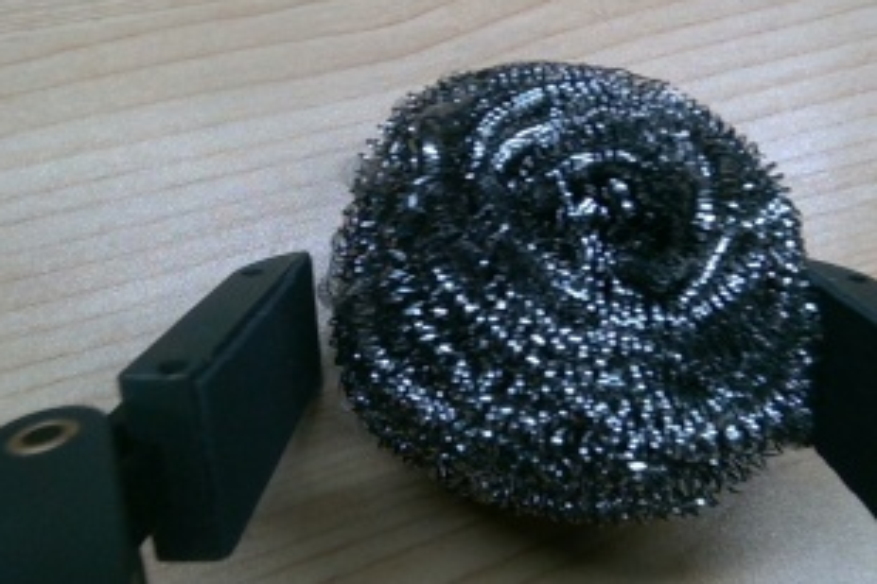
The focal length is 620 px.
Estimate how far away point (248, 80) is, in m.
0.126
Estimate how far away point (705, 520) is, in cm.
10.1
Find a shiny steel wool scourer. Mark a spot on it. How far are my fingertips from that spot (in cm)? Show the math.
Where the fingertips would meet: pixel (538, 296), depth: about 11.4 cm
Shiny steel wool scourer: pixel (574, 324), depth: about 6.8 cm
Ahead = object depth - fingertip depth = 6.8 - 11.4 = -4.6 cm
Right of the fingertips: about 0.0 cm
Down from the fingertips: about 0.0 cm
Total distance = sqrt(ahead^2 + right^2 + down^2) = sqrt((-4.6)^2 + 0.0^2 + 0.0^2) = 4.6 cm
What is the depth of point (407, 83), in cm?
12.8
